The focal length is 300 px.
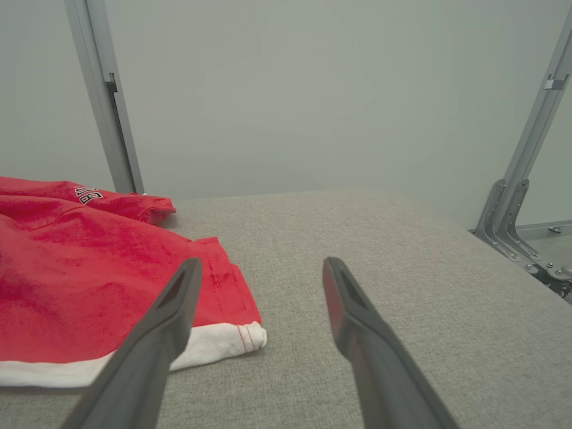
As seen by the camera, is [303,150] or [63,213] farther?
[303,150]

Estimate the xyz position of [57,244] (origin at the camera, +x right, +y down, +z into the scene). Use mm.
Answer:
(-190, 24, 232)

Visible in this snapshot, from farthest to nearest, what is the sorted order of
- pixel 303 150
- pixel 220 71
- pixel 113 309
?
pixel 303 150, pixel 220 71, pixel 113 309

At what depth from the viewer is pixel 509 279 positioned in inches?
11.23

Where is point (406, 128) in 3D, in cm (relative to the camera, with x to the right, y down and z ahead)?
(28.1, -20.1, 75.5)

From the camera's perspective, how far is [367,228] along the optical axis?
0.339 meters

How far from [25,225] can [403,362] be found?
13.66 inches

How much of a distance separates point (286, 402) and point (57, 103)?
693 millimetres

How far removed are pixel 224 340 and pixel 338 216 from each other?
22.9 cm

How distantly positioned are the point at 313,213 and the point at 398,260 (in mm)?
118

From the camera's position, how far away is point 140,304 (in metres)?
0.192

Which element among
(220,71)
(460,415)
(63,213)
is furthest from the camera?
(220,71)

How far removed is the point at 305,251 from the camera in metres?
0.284

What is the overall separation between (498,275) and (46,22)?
770 millimetres

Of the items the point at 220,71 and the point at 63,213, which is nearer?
the point at 63,213

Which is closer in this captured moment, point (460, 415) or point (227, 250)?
point (460, 415)

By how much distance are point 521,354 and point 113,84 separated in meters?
0.729

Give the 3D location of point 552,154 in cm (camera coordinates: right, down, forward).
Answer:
(71.2, -15.8, 86.8)

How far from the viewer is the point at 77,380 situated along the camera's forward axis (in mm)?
145

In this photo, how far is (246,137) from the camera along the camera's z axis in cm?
68.5

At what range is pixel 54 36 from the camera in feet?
1.713

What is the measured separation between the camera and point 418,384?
0.061 metres

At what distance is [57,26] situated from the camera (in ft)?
1.696
